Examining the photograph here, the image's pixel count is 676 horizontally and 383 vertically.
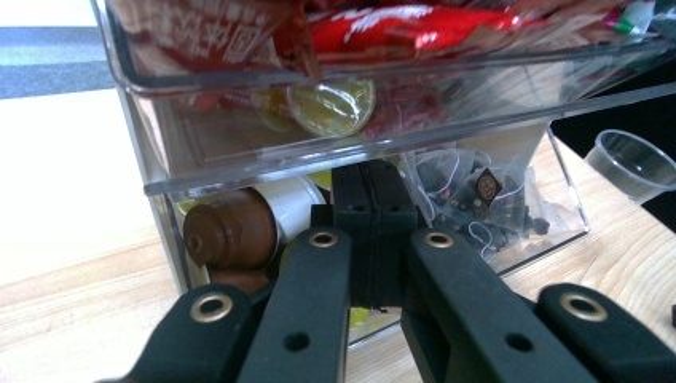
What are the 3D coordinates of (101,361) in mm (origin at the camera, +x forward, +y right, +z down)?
(202, -139, 100)

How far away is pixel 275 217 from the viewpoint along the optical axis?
0.623ft

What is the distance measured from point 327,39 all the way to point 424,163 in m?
0.19

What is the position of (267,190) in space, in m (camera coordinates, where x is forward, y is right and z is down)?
(0.192, -0.039, -0.001)

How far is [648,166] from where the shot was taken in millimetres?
300

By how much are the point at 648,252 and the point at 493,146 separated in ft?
0.79

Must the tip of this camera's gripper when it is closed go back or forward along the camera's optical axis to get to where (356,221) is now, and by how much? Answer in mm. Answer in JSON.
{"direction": "back", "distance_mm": 23}

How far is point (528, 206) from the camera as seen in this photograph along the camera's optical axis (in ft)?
0.84

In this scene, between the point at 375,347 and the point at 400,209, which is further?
the point at 375,347

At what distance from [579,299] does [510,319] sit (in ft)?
0.05

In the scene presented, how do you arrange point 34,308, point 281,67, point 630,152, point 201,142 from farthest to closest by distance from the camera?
point 630,152, point 34,308, point 201,142, point 281,67

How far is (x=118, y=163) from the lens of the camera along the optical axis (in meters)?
0.29

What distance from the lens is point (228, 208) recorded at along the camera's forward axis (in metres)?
0.18

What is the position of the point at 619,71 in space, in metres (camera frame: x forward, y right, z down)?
(0.171, 0.140, -0.060)

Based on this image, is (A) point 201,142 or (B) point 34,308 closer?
(A) point 201,142

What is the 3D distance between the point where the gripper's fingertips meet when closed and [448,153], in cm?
15.7

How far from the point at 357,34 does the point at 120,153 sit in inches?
12.41

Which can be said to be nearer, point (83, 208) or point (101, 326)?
point (101, 326)

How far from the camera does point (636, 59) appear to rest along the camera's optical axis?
0.16 metres

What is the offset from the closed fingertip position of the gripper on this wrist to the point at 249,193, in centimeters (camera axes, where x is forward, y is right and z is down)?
(7.9, -5.9, -0.1)

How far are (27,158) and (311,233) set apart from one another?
0.32 m

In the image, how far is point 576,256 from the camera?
32.9 cm

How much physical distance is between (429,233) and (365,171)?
0.04 metres

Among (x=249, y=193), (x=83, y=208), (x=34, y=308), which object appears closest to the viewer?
(x=249, y=193)

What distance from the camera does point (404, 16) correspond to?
0.172 feet

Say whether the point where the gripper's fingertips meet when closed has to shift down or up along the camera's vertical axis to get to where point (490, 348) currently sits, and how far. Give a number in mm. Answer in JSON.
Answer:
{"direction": "down", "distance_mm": 20}

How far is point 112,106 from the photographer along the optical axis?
33.6 centimetres
